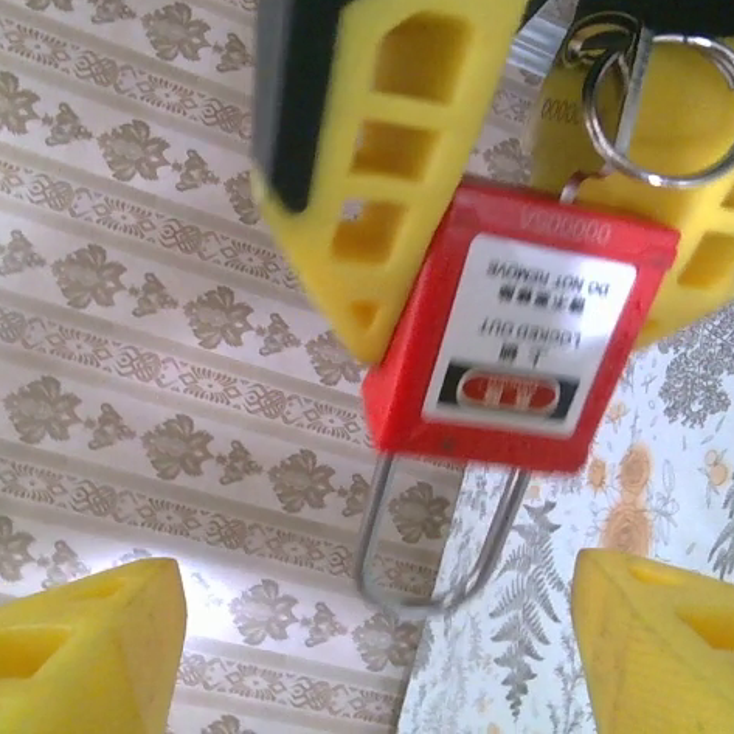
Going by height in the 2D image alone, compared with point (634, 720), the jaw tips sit higher.
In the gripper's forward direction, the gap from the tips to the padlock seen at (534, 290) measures 1.6 cm.
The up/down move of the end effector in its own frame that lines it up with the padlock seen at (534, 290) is 4.2 cm up.
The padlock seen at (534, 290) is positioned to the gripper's right.
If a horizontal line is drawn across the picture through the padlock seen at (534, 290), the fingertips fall below it.
